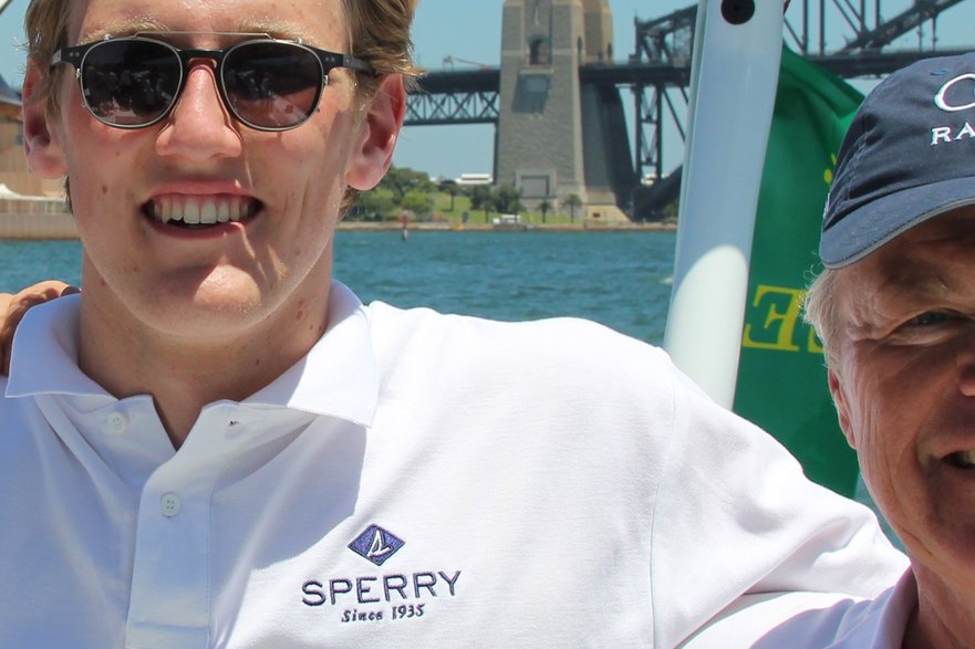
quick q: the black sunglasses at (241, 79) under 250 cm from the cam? Yes
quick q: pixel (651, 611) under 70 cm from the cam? No
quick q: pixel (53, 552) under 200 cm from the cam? Yes
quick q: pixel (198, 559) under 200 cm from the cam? Yes
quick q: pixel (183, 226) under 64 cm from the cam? No
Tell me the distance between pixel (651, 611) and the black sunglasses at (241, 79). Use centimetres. 35.4
